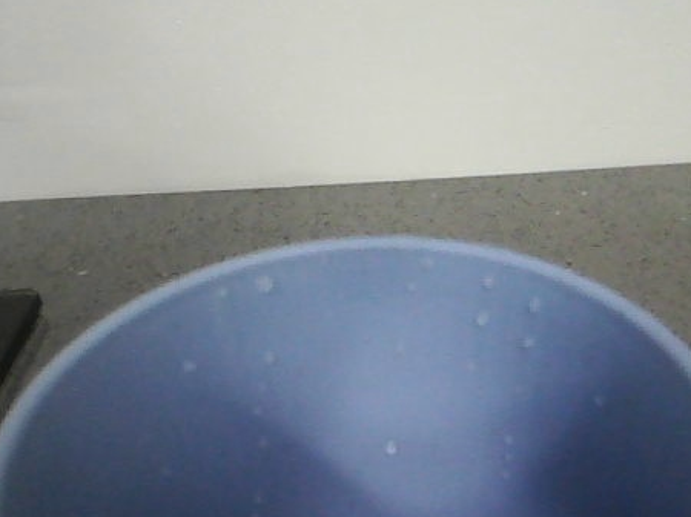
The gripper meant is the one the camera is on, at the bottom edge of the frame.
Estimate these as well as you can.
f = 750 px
Query: to get to the light-blue cup, which way does the gripper go and how far on each axis
I need it in centimeters. A rough figure will do.
Result: 1 cm to the left / 1 cm up / 0 cm forward
